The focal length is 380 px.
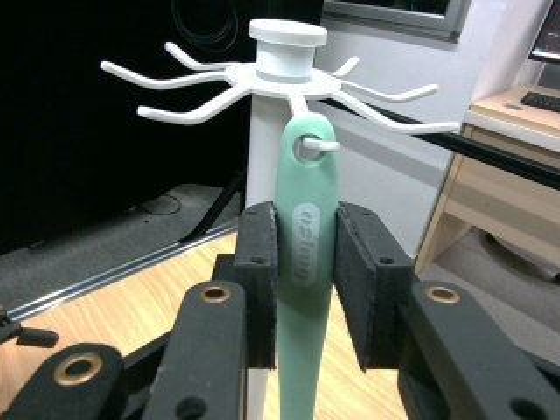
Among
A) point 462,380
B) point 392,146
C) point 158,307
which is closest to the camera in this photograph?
point 462,380

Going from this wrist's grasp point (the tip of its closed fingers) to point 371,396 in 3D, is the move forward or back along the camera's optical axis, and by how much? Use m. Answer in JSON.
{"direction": "forward", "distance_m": 0.373}

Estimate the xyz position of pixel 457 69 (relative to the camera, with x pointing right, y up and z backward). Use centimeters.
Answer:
(59.3, 47.0, -127.3)

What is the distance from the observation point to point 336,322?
0.583 meters

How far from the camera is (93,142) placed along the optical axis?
139.4cm

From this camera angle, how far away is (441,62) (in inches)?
51.23

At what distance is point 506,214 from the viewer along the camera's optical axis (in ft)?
4.427

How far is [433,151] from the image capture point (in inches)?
55.91

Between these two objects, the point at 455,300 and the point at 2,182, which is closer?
the point at 455,300

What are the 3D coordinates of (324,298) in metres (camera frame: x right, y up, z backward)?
(0.014, -0.028, -0.119)

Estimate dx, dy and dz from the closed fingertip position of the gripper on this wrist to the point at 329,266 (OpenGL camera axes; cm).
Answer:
(0.8, -1.0, -0.1)

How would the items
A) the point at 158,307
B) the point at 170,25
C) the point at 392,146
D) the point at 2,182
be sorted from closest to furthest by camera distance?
the point at 158,307
the point at 2,182
the point at 170,25
the point at 392,146

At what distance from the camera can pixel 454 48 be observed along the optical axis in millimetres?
1258

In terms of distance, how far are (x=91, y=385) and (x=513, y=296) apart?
6.217ft

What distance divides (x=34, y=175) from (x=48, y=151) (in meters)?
0.100

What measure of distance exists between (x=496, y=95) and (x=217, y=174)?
1251 millimetres

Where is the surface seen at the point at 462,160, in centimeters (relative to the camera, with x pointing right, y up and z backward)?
(66.6, 18.2, -139.4)

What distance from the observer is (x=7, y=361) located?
1.542 ft

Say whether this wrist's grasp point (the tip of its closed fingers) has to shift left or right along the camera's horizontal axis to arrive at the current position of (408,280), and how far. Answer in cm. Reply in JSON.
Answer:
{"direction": "right", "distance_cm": 1.9}

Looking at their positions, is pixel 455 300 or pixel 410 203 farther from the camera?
pixel 410 203

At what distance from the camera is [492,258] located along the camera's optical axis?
1836 mm

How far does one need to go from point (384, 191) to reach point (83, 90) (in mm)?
1210

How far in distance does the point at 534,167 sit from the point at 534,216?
0.451 metres

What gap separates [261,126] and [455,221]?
176.8 centimetres

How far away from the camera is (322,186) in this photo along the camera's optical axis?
9.7cm

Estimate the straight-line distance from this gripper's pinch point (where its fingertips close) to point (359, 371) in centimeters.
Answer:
46.6

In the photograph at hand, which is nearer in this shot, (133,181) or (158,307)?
(158,307)
